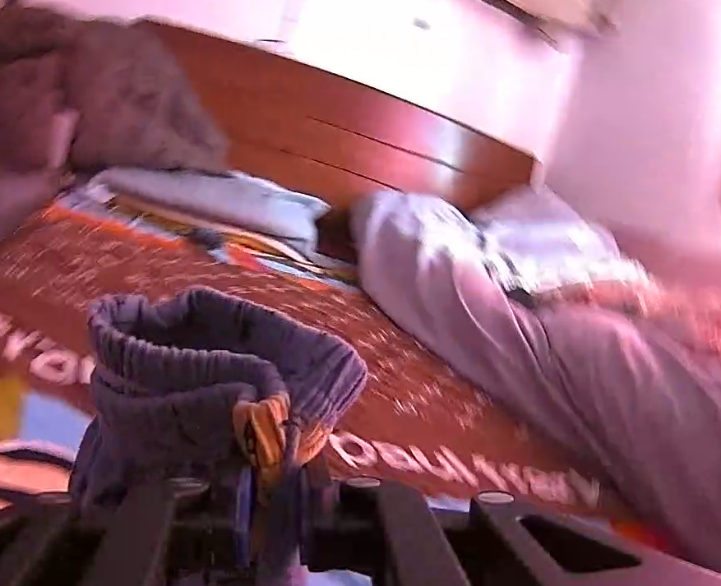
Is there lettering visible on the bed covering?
Yes, there is pale lettering on the bed covering.

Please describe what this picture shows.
The picture shows a gripper holding a bluish-purple garment with an elasticated band above a bed with a reddish-brown patterned covering, with rumpled fabric and a wooden headboard beyond.

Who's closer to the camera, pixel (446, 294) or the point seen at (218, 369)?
The point seen at (218, 369).

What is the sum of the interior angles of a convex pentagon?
The interior angles of a convex pentagon sum to 540 degrees.

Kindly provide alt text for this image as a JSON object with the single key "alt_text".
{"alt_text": "A gripper holding a bluish-purple piece of clothing over a bed with a patterned covering"}

